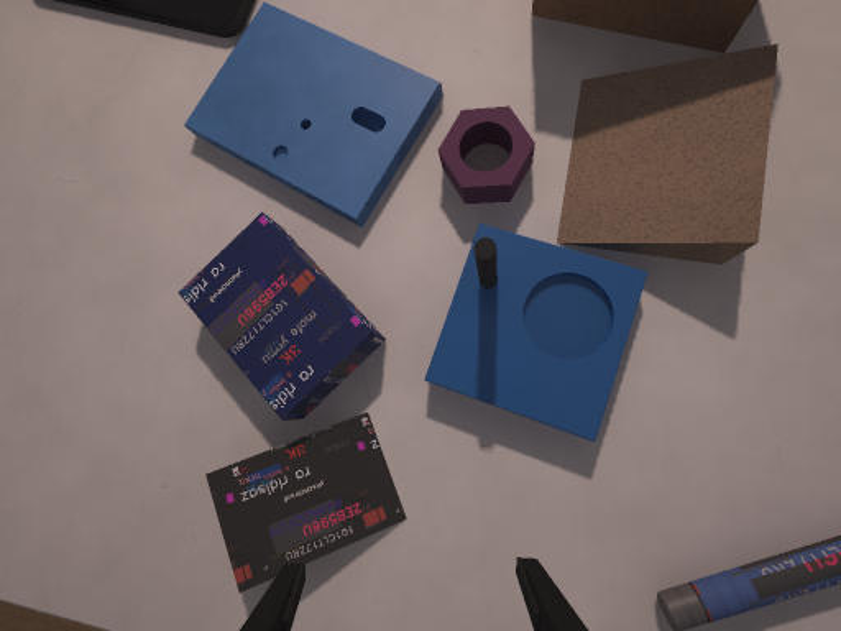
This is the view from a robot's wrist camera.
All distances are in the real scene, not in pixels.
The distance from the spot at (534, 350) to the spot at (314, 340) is 10cm.
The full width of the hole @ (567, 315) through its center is 4cm.
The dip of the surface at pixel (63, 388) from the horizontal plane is 0 deg.
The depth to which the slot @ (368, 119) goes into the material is 1cm.
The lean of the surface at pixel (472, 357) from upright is 90 deg.
